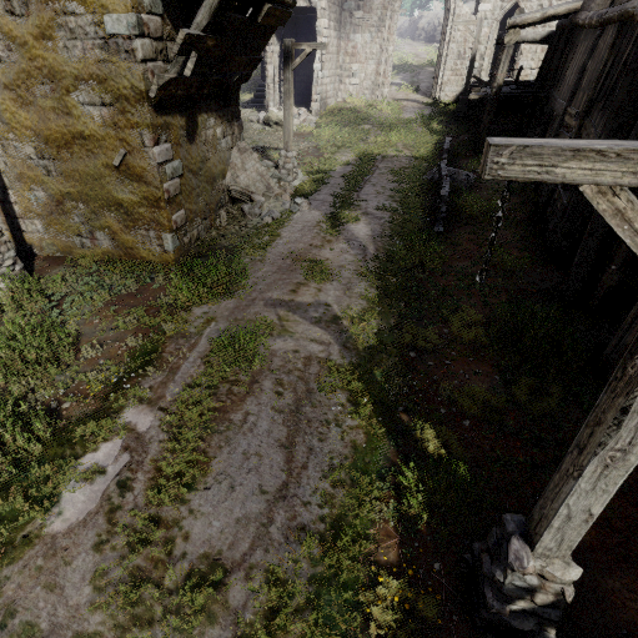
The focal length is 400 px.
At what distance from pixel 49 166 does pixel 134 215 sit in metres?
2.47

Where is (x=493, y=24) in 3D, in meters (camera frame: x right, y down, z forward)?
(10.63, -18.11, 25.76)

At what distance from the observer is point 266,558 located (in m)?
4.67

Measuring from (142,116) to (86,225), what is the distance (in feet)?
11.9

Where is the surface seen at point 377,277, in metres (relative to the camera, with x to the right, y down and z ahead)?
(1.44, -1.03, 10.22)

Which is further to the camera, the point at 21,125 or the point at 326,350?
the point at 21,125

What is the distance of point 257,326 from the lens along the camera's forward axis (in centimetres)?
847

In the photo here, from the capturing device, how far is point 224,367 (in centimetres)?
742

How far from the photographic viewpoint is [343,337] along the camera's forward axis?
8240 mm

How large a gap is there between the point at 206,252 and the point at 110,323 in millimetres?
3760

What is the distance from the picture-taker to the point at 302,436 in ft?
20.3

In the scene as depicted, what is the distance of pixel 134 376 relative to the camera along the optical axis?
7235 mm

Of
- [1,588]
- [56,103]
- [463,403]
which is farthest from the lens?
[56,103]

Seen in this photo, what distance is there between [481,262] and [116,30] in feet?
32.9

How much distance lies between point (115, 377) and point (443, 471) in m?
5.94

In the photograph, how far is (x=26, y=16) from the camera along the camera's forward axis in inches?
320

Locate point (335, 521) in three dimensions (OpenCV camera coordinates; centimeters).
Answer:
(20, 263, 519)

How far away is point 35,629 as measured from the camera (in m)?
3.96

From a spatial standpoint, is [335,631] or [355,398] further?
[355,398]

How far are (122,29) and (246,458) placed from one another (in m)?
8.77

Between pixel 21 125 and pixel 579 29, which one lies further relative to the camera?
pixel 579 29

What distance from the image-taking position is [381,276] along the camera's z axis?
33.7 ft

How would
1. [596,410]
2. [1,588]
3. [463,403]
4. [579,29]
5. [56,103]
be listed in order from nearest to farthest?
[596,410] < [1,588] < [463,403] < [56,103] < [579,29]
